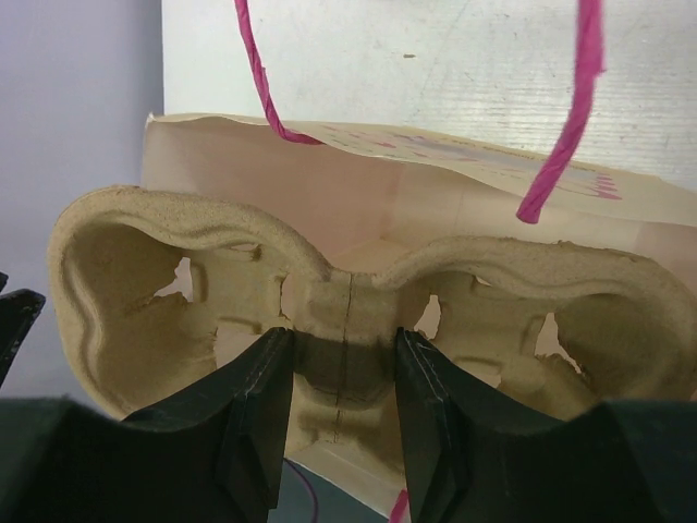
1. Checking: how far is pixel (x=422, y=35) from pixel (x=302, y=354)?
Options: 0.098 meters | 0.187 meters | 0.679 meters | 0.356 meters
0.356 meters
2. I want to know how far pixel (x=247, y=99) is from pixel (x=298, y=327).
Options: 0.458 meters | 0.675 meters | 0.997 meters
0.458 meters
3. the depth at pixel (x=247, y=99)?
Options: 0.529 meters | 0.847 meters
0.529 meters
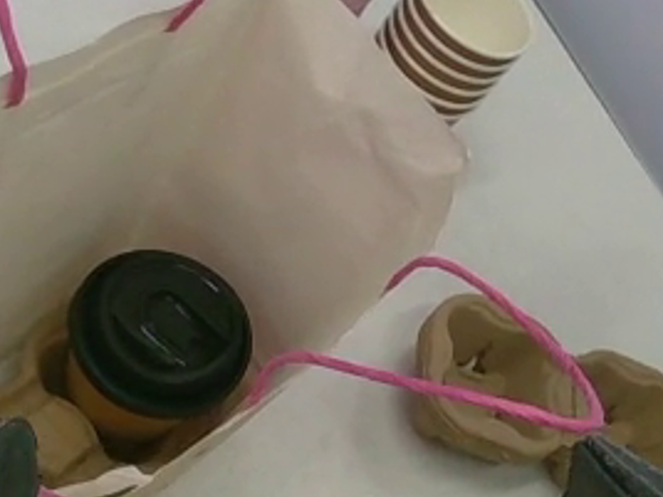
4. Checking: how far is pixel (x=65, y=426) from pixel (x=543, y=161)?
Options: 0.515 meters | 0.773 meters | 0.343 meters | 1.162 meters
0.515 meters
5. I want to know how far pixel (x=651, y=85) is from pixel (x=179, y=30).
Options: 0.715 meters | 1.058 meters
0.715 meters
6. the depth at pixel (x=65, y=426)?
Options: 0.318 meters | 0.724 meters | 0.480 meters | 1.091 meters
0.480 meters
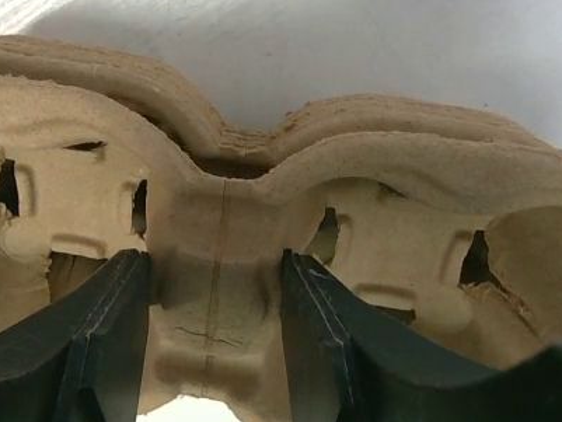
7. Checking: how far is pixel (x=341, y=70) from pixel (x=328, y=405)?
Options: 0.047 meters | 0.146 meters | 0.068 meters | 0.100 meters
0.146 meters
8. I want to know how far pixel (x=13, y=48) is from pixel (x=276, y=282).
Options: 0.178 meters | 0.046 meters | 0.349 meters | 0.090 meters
0.090 meters
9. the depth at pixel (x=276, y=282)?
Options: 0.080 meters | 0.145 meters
0.145 meters
